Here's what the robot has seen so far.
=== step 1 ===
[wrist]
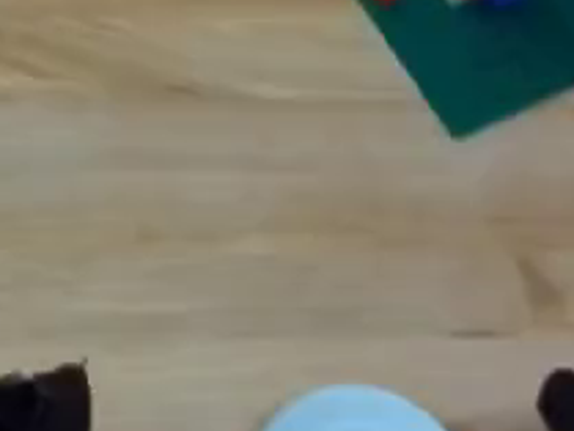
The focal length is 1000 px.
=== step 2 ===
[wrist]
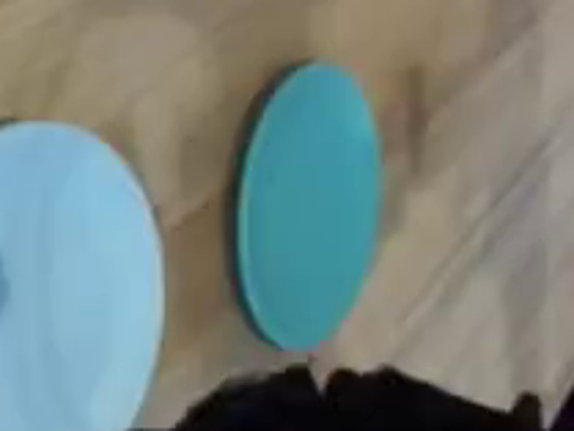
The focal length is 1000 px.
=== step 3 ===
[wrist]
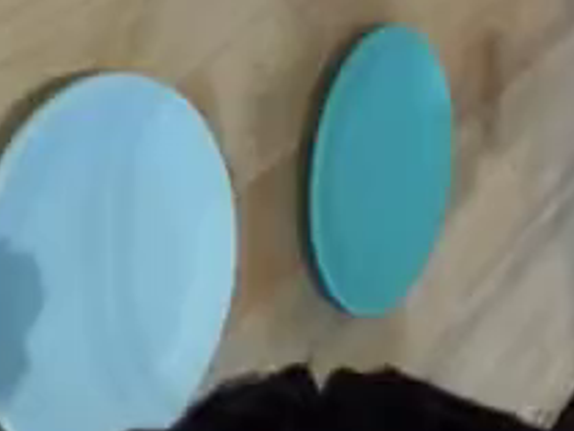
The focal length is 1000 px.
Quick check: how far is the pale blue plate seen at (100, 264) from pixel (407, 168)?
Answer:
8 inches
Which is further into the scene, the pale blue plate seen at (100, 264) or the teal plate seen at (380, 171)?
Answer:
the teal plate
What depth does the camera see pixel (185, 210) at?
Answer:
12 inches
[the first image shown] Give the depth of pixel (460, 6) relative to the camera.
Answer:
25 inches
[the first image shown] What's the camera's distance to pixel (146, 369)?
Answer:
18 inches
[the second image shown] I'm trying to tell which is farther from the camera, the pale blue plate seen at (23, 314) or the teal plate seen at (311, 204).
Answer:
the teal plate
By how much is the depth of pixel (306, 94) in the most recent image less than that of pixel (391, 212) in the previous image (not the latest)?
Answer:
5 inches
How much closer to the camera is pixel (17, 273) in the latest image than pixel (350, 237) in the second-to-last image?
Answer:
7 inches
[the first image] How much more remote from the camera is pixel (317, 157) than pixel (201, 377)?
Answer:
3 inches
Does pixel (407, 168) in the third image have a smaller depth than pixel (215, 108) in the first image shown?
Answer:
yes
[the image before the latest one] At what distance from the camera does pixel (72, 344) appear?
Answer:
12 inches
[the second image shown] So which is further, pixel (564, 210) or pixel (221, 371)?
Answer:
pixel (564, 210)
